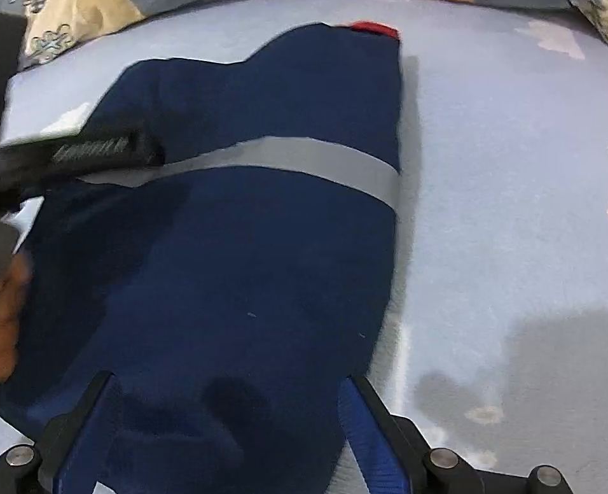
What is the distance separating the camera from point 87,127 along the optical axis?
0.26m

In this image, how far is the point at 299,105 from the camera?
230mm

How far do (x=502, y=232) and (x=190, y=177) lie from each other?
18.8 cm

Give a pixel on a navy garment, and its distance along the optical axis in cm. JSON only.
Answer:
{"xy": [253, 244], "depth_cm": 19.0}

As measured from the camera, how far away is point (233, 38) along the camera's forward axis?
1.386ft

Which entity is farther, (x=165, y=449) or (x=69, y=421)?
(x=165, y=449)

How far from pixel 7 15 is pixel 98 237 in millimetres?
142

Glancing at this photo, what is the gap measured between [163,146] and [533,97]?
311mm

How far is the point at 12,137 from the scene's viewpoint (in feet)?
1.44

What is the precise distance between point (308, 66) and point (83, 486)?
0.26 meters

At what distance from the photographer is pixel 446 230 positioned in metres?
0.23

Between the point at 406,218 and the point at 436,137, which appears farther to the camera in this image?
the point at 436,137

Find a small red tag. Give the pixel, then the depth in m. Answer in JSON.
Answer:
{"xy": [372, 27], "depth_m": 0.288}

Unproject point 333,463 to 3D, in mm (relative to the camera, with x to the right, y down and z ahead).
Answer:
(17, 95, 156)

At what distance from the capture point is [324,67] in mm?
249

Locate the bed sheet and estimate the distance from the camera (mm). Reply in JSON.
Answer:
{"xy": [552, 232], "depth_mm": 212}

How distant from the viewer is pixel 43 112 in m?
0.45

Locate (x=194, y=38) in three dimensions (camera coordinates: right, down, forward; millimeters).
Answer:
(-131, -278, 450)

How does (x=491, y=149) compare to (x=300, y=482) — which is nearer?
(x=300, y=482)

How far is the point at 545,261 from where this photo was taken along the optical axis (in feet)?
0.66
